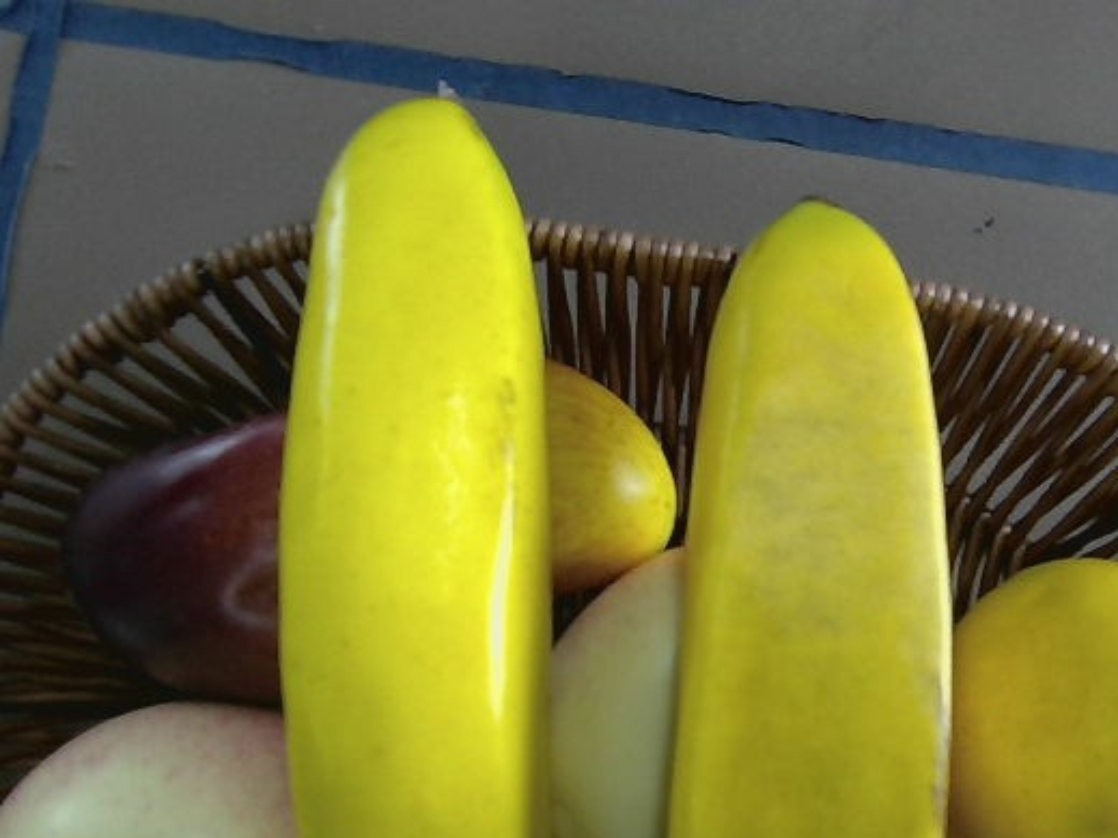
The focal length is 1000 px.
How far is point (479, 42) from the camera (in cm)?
24.8
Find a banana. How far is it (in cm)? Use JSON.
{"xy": [815, 647], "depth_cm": 12.8}
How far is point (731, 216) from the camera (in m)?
0.24
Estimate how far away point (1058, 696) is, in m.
0.17
